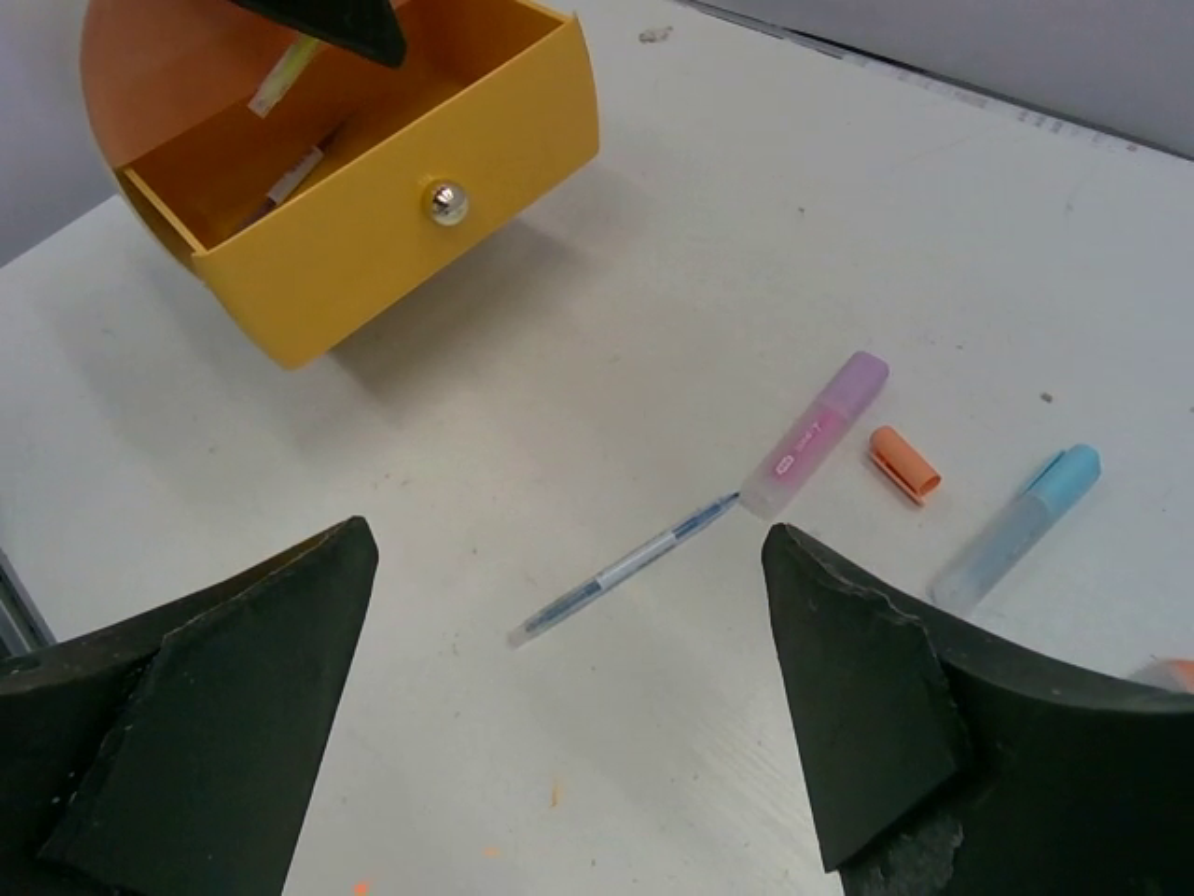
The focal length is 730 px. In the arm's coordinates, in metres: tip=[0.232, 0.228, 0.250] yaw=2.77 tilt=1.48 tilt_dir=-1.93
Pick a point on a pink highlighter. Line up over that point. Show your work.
Pink highlighter: pixel (851, 391)
Spot straight below the gripper: (654, 770)
Gap right in the image ≈ 0.122 m
Gap up in the image ≈ 0.194 m
Image right, in the arm's axes = (cos(yaw), sin(yaw)) = (cos(2.77), sin(2.77)) = (-0.932, 0.363)
Image up, in the arm's axes = (-sin(yaw), cos(yaw)) = (-0.363, -0.932)
Move = gap right * image right + gap up * image up = 0.122 * (-0.932, 0.363) + 0.194 * (-0.363, -0.932) = (-0.184, -0.137) m
New position = tip + move = (0.232, 0.228) + (-0.184, -0.137) = (0.048, 0.091) m
Distance to move = sqrt((-0.184)^2 + (-0.137)^2) = 0.229 m
Already lined up (within 0.02 m)? 0.229 >= 0.02, so no
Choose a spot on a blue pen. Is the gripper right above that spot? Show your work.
Blue pen: pixel (644, 555)
Spot straight below the gripper: (654, 770)
Gap right in the image ≈ -0.001 m
Gap up in the image ≈ 0.107 m
Image right, in the arm's axes = (cos(yaw), sin(yaw)) = (cos(2.77), sin(2.77)) = (-0.932, 0.363)
Image up, in the arm's axes = (-sin(yaw), cos(yaw)) = (-0.363, -0.932)
Move = gap right * image right + gap up * image up = -0.001 * (-0.932, 0.363) + 0.107 * (-0.363, -0.932) = (-0.038, -0.100) m
New position = tip + move = (0.232, 0.228) + (-0.038, -0.100) = (0.194, 0.128) m
Distance to move = sqrt((-0.038)^2 + (-0.100)^2) = 0.107 m
Lined up (within 0.02 m)? 0.107 >= 0.02, so no
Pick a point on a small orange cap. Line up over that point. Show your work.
Small orange cap: pixel (892, 456)
Spot straight below the gripper: (654, 770)
Gap right in the image ≈ 0.135 m
Gap up in the image ≈ 0.149 m
Image right, in the arm's axes = (cos(yaw), sin(yaw)) = (cos(2.77), sin(2.77)) = (-0.932, 0.363)
Image up, in the arm's axes = (-sin(yaw), cos(yaw)) = (-0.363, -0.932)
Move = gap right * image right + gap up * image up = 0.135 * (-0.932, 0.363) + 0.149 * (-0.363, -0.932) = (-0.180, -0.090) m
New position = tip + move = (0.232, 0.228) + (-0.180, -0.090) = (0.052, 0.138) m
Distance to move = sqrt((-0.180)^2 + (-0.090)^2) = 0.201 m
Already lined up (within 0.02 m)? 0.201 >= 0.02, so no
